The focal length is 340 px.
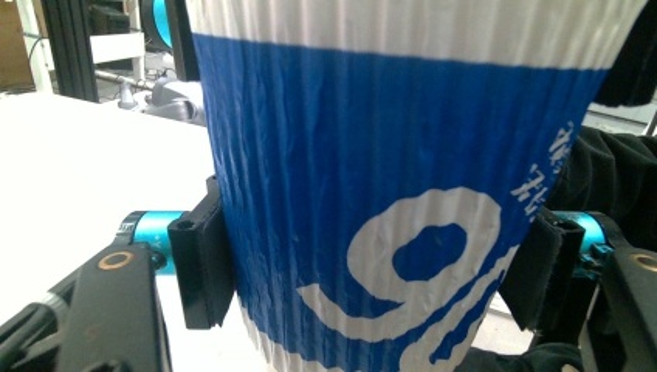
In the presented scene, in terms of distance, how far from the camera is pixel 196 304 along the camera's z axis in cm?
7.8

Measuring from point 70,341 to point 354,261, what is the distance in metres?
0.042

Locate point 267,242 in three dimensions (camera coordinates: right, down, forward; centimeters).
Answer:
(-1.1, 1.0, 6.2)

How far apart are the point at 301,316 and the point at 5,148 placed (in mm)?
466

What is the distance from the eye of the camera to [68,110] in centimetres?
48.4

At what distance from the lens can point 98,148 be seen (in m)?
0.404

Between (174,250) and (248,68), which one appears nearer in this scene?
(248,68)

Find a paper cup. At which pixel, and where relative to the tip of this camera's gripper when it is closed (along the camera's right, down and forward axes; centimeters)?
(388,192), offset (-0.1, -0.6, -6.4)

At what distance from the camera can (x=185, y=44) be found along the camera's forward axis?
2.57 inches

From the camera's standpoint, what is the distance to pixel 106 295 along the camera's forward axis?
0.180 feet

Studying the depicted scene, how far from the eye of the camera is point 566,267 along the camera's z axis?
75mm

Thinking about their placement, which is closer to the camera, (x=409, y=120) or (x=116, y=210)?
(x=409, y=120)

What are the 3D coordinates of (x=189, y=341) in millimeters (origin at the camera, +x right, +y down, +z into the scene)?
(-89, 100, 214)

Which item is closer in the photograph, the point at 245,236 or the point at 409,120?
the point at 409,120

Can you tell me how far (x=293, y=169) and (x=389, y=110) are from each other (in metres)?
0.017

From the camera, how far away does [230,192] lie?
0.212 ft

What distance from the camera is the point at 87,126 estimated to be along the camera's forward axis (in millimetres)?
451

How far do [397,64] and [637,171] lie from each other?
1.083ft
